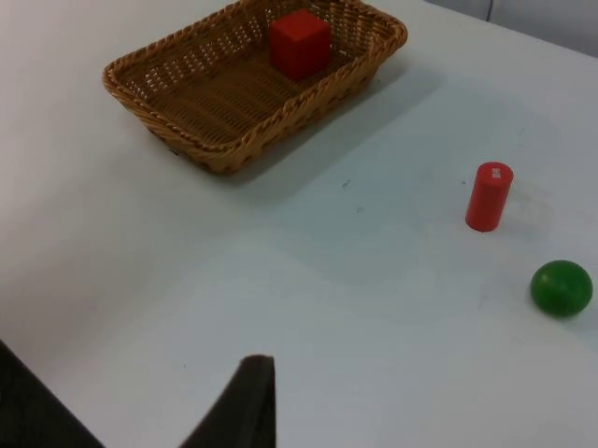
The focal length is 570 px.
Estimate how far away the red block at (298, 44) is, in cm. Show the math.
Physical size: about 6.7 cm
Endpoints: (270, 44), (330, 44)
Size in the image = 330 - 270 = 60 px
Distance from the camera = focal length * physical size / size in the image = 570 * 6.7 / 60 = 63.6 cm
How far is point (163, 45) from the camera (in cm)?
60.9
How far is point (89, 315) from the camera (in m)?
0.47
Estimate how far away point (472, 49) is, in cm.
70.8
